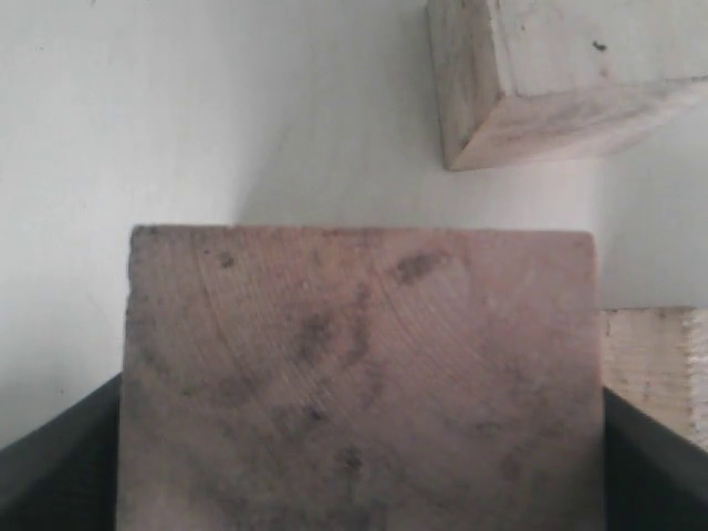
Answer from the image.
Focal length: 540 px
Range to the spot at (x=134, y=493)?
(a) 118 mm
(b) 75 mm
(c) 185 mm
(b) 75 mm
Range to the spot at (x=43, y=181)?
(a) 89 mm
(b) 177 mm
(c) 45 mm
(b) 177 mm
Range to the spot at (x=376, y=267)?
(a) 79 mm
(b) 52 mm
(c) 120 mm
(a) 79 mm
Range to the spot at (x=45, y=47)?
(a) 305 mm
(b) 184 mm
(b) 184 mm
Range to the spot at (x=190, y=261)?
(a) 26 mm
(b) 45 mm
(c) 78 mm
(c) 78 mm
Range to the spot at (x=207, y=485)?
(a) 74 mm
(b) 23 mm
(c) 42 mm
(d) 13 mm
(a) 74 mm
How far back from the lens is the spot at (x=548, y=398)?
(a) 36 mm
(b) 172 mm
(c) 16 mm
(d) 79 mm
(d) 79 mm
